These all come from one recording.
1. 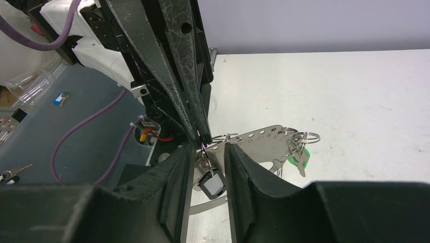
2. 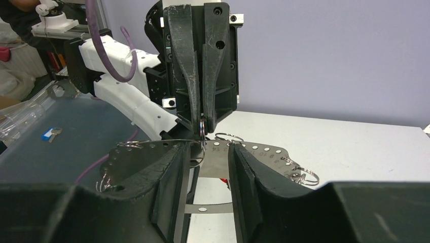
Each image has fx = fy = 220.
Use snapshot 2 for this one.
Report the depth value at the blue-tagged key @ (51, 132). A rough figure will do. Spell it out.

twenty-four inches

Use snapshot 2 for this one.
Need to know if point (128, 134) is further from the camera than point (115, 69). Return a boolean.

true

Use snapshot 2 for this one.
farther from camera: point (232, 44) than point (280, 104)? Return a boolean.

false

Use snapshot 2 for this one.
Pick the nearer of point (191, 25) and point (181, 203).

point (181, 203)

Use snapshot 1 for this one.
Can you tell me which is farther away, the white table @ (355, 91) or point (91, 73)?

point (91, 73)

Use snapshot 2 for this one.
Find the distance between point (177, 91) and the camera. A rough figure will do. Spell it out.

eight inches

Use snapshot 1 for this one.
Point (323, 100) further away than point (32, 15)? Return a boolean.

true

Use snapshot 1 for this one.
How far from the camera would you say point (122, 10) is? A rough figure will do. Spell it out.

six inches

